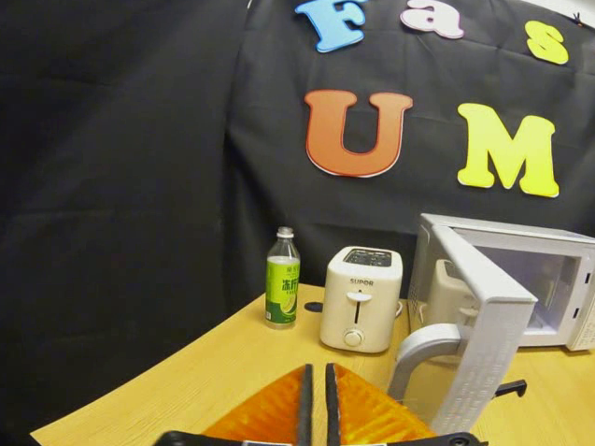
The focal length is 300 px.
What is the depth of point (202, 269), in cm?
78.5
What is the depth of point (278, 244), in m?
0.518
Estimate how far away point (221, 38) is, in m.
0.664
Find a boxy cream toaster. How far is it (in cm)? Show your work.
Location: (361, 288)
Edges: (325, 294), (397, 303)
Size in pixels = √((397 − 325)² + (303 − 294)²) = 73 px
True size ≈ 11.1 cm
Distance from the camera = focal length × true size / size in pixels = 300 × 11.1 / 73 = 45.6 cm
